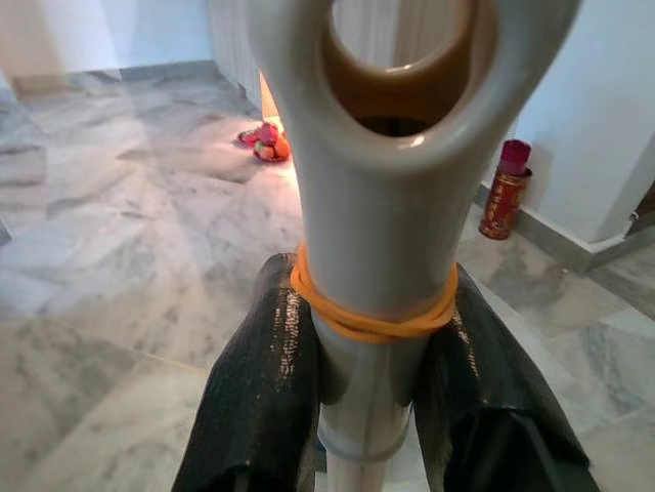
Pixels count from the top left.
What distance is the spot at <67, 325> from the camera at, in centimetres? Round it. The spot at <67, 325> is at a depth of 104 centimetres.
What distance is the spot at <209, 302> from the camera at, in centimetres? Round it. The spot at <209, 302> is at a depth of 111 centimetres.
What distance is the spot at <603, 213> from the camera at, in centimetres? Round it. The spot at <603, 213> is at a depth of 114 centimetres.
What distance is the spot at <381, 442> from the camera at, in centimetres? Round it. The spot at <381, 442> is at a depth of 9 centimetres.
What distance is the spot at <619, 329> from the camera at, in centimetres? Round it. The spot at <619, 329> is at a depth of 108 centimetres.
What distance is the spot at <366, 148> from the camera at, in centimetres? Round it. The spot at <366, 148> is at a depth of 7 centimetres.
